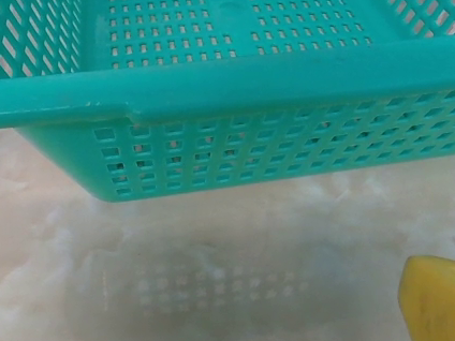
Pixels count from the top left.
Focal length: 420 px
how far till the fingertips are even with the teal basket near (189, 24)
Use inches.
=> 8.4
